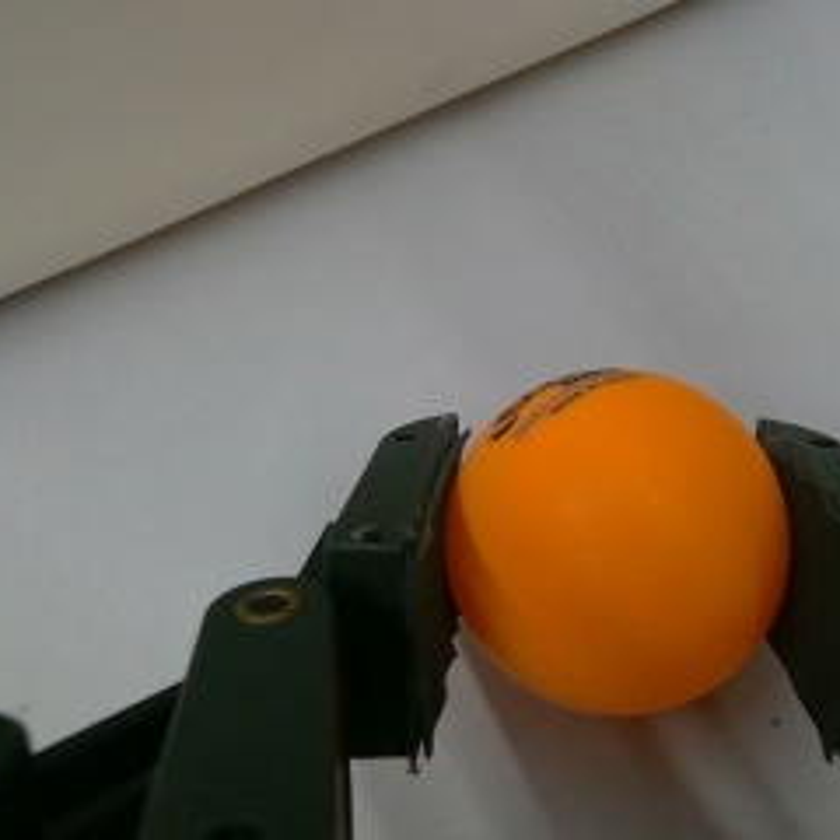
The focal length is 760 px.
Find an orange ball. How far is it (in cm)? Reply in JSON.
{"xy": [617, 533], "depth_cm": 6.7}
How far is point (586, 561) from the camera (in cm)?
6.7
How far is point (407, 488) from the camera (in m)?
0.079
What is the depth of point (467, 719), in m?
0.104
